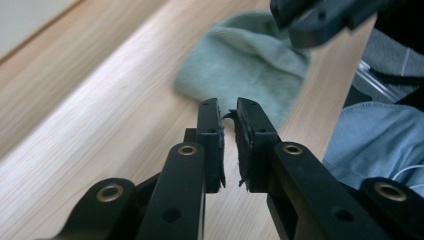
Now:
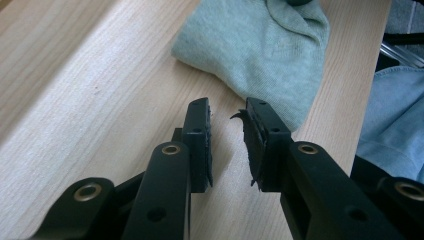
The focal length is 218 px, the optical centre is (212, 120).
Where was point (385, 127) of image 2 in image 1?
[355, 155]
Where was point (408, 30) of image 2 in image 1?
[402, 71]
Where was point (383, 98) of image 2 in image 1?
[355, 129]
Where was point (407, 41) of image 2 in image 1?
[400, 82]
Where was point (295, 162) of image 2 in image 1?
on the gripper
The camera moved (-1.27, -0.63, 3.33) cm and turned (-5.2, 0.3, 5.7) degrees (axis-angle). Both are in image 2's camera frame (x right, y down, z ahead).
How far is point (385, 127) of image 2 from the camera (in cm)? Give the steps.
Same point in image 1: (355, 155)
Lens distortion: small
Corrected for the turn = (355, 155) rotated by (5.2, -0.3, -5.7) degrees = (354, 121)
Parallax in x = 354 − 385 = -31 px
Pixels from centre = 354 − 212 = 142 px
Depth = (focal length × move right − pixels from centre × move ahead) ÷ parallax = (218 × (-1.27) − 142 × 3.33) ÷ (-31) = (-276.86 − 472.86) ÷ (-31) = -749.72 ÷ (-31) = 24.2 cm
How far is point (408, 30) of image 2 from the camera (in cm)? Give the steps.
Same point in image 1: (402, 71)
Lens distortion: small
Corrected for the turn = (402, 71) rotated by (5.2, -0.3, -5.7) degrees = (399, 31)
Parallax in x = 399 − 408 = -9 px, too small to triangulate
Depth by eye ≈ 100.9 cm
